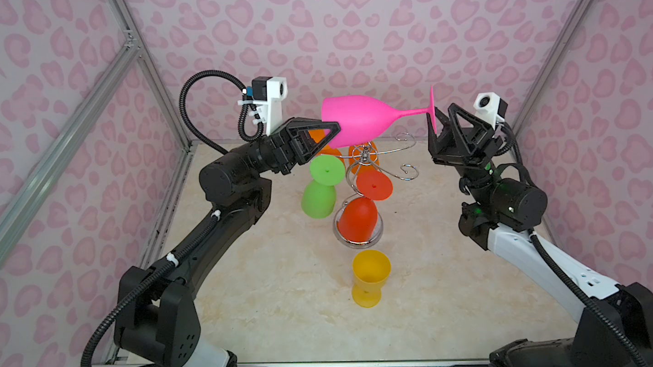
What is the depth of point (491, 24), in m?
0.953
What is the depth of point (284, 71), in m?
1.054
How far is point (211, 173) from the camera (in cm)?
50.6
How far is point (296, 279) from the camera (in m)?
0.908
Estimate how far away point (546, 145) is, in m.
1.089
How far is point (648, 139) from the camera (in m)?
0.755
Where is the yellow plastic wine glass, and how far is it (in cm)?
(371, 269), 82.2 cm
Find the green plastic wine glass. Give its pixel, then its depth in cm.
(326, 171), 71.3 cm
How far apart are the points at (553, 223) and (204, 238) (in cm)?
103.4
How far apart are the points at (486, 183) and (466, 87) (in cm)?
62.9
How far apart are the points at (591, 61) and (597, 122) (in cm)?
16.4
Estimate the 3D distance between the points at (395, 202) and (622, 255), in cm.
56.4
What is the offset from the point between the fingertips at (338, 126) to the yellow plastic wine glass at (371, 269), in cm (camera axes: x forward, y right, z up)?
30.0, 8.5, -30.6
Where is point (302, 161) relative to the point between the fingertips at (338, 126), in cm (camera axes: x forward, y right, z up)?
1.9, -5.7, -5.4
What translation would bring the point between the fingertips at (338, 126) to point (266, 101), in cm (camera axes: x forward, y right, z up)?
-0.8, -10.7, 3.6
